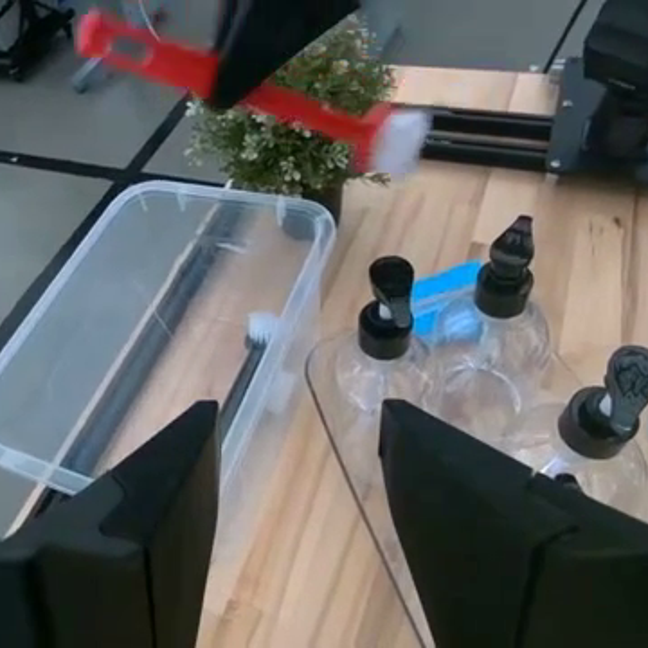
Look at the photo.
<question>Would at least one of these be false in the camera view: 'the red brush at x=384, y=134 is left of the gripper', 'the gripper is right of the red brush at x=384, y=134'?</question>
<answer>yes</answer>
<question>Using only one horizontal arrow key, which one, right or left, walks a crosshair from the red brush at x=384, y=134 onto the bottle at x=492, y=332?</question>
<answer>right</answer>
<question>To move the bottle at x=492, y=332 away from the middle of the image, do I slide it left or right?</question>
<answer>right</answer>
